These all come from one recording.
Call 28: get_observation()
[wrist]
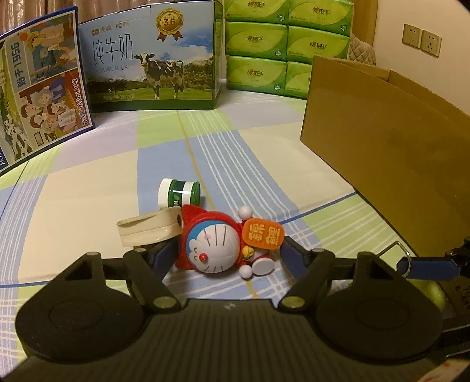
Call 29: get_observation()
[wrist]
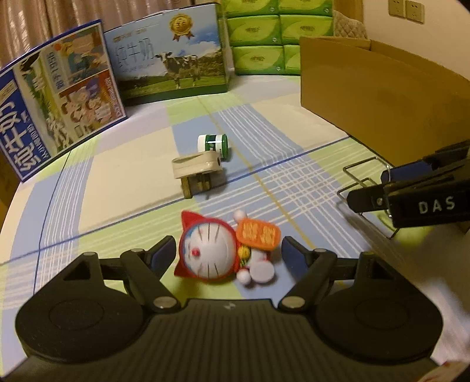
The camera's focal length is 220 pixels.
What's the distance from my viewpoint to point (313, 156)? About 26 cm.
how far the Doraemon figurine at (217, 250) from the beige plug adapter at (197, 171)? Best guess: 10 cm.
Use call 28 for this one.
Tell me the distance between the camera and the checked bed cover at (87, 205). 20 cm from the camera.
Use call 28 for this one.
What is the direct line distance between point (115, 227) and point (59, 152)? I'd say 22 cm.
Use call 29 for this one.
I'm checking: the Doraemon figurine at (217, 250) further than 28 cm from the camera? nope
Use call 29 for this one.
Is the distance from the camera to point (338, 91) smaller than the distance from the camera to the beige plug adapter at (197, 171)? nope
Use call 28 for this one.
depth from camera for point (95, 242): Its depth is about 17 cm.
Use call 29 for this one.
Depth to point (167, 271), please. 17 cm, roughly.
